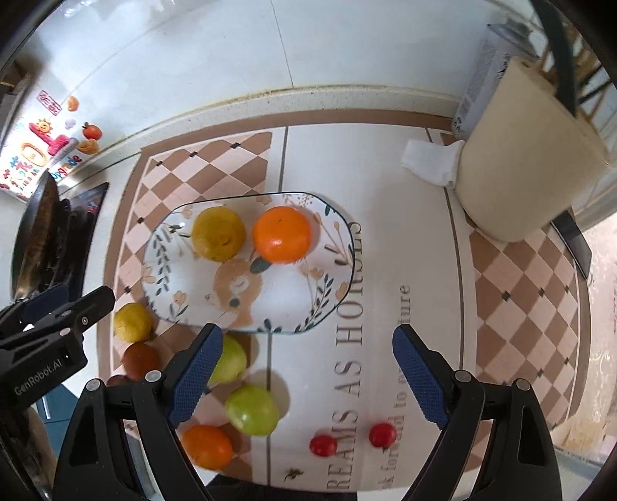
Is the orange at (281, 232) wider than 30 mm in width? -> Yes
Down or up in the picture: which way must the green fruit at (251, 409) go to end up at the orange at (281, 232)? -> Up
Judging by the image, which way, down or up, should the green fruit at (251, 409) go to reach the lemon at (219, 234)? -> Up
